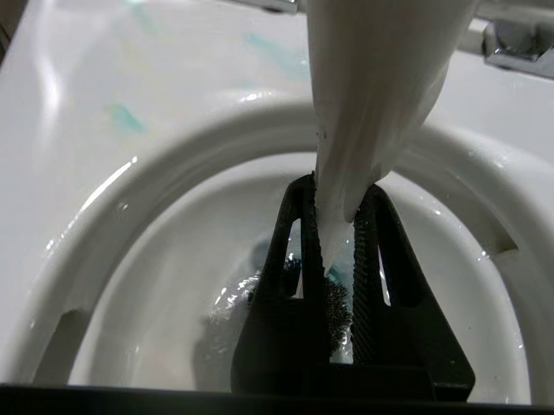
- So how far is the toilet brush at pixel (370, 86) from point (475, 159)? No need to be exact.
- 166mm.
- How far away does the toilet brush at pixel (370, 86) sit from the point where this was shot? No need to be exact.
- 74mm.
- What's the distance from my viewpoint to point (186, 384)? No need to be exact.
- 279mm.
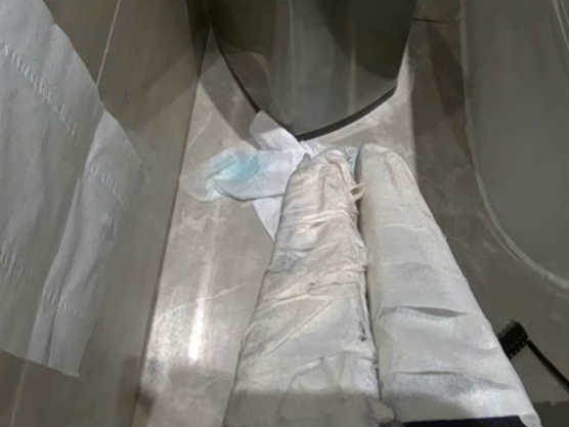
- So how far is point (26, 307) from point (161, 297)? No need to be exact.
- 515mm.
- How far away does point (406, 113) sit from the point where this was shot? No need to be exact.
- 819mm.
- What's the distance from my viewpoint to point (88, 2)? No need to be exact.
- 473mm.
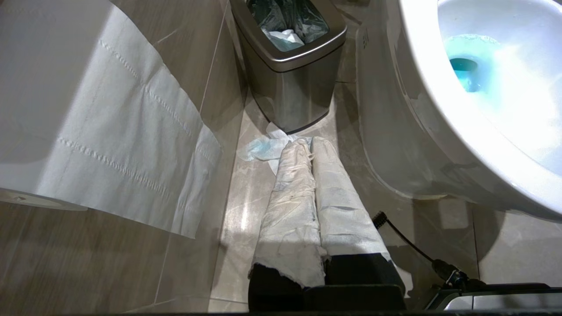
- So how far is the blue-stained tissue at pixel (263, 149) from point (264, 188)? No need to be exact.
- 112mm.
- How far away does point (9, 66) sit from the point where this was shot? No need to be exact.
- 121mm.
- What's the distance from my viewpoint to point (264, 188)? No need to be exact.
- 744mm.
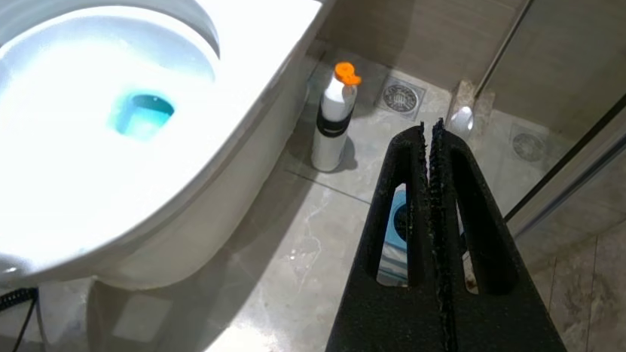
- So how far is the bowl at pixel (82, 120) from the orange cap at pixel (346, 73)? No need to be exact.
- 390mm.
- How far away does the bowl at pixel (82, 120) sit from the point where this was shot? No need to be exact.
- 721mm.
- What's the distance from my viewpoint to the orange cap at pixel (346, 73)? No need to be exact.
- 789mm.
